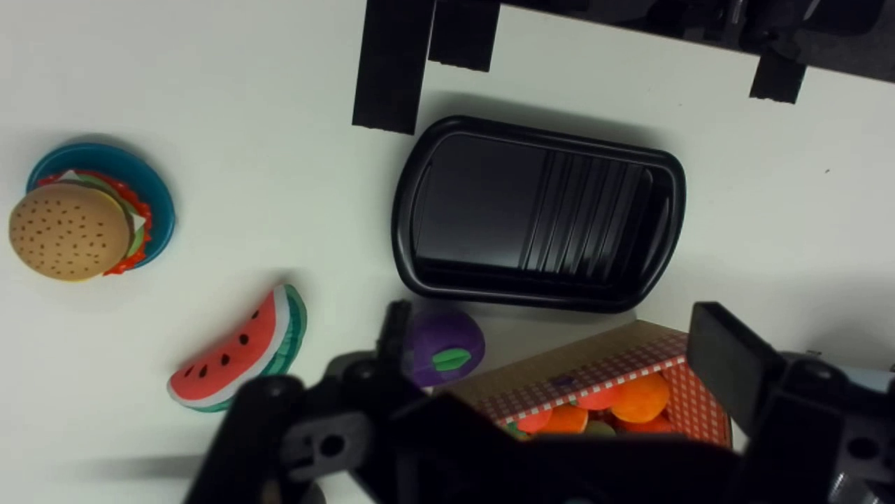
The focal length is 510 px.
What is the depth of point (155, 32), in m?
0.37
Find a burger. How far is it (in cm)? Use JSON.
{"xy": [70, 231], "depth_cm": 35.3}
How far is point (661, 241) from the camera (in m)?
0.46
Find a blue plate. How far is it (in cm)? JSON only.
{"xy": [163, 209], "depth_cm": 40.6}
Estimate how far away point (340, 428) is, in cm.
11.3
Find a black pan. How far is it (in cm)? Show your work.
Location: (517, 209)
Endpoints: (394, 200), (679, 236)
Size in the image = √((679 − 394)² + (236 − 200)²) = 287 px
Physical size ≈ 25.7 cm
Distance = focal length × physical size ÷ size in the image = 510 × 25.7 ÷ 287 = 45.7 cm
